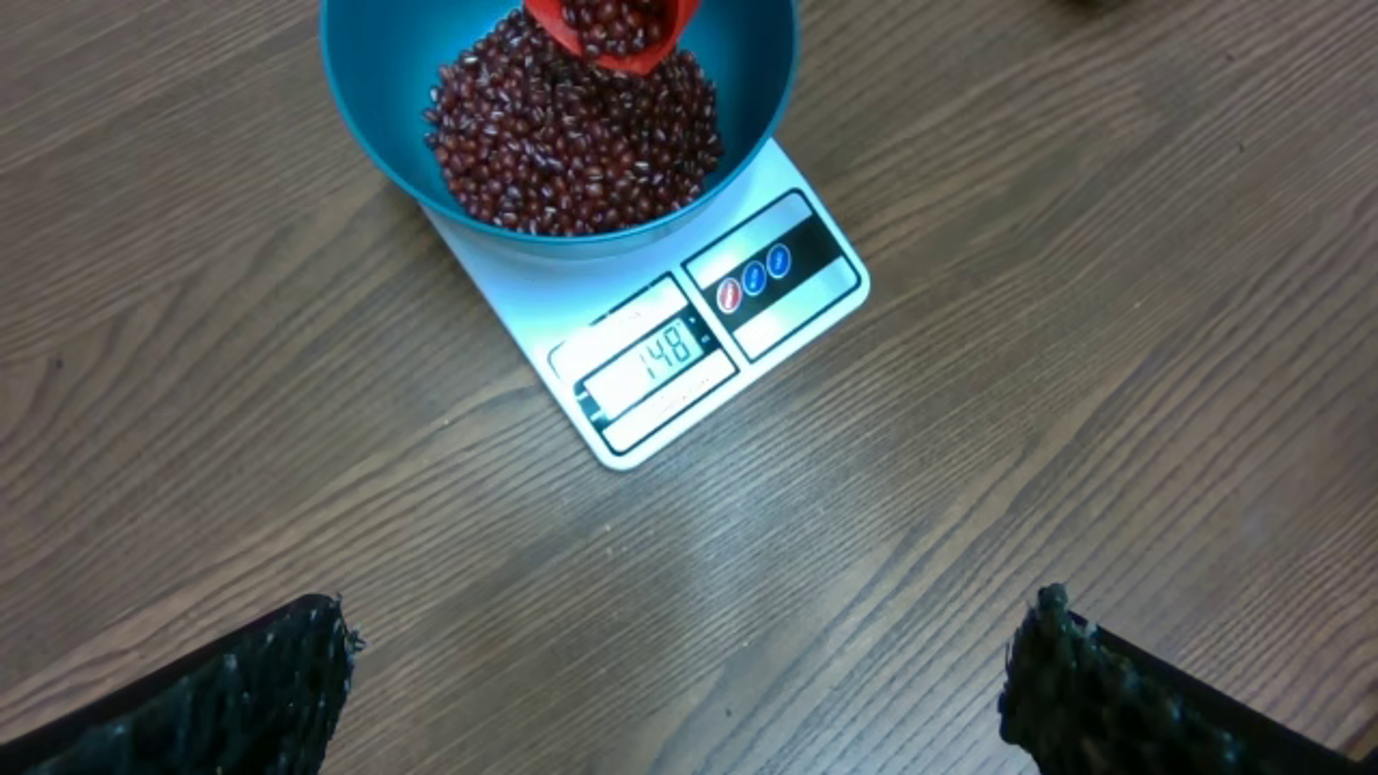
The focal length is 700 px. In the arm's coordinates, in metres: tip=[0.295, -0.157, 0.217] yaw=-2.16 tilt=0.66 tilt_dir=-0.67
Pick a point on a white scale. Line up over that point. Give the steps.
White scale: at (653, 326)
Where the gripper would land: (652, 562)
Gap right in the image ≈ -0.002 m
Gap up in the image ≈ 0.103 m
Image right, in the arm's axes = (cos(yaw), sin(yaw)) = (cos(-2.16), sin(-2.16)) = (-0.556, -0.831)
Image up, in the arm's axes = (-sin(yaw), cos(yaw)) = (0.831, -0.556)
Move = gap right · image right + gap up · image up = -0.002 · (-0.556, -0.831) + 0.103 · (0.831, -0.556) = (0.087, -0.056) m
New position = tip + move = (0.295, -0.157) + (0.087, -0.056) = (0.382, -0.213) m
Length of the move = √(0.087² + (-0.056)²) = 0.103 m
Already lined up (within 0.02 m)? 0.103 ≥ 0.02, so no
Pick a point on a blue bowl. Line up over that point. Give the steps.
Blue bowl: at (390, 39)
Where the gripper would land: (652, 562)
Gap right in the image ≈ -0.108 m
Gap up in the image ≈ 0.200 m
Image right, in the arm's axes = (cos(yaw), sin(yaw)) = (cos(-2.16), sin(-2.16)) = (-0.556, -0.831)
Image up, in the arm's axes = (-sin(yaw), cos(yaw)) = (0.831, -0.556)
Move = gap right · image right + gap up · image up = -0.108 · (-0.556, -0.831) + 0.200 · (0.831, -0.556) = (0.226, -0.021) m
New position = tip + move = (0.295, -0.157) + (0.226, -0.021) = (0.521, -0.178) m
Length of the move = √(0.226² + (-0.021)²) = 0.227 m
Already lined up (within 0.02 m)? 0.227 ≥ 0.02, so no
